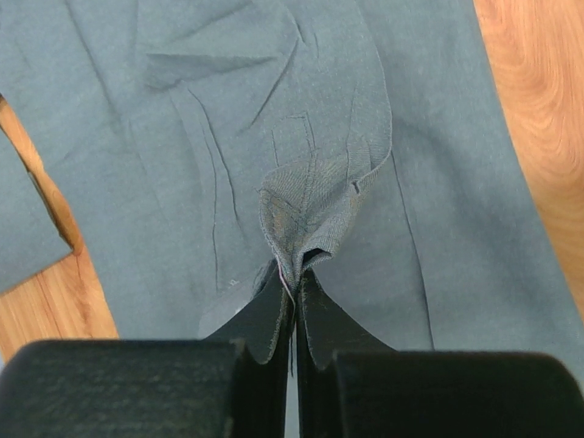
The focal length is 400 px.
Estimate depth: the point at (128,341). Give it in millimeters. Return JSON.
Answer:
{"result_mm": 34}
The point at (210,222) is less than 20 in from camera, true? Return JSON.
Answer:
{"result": true}
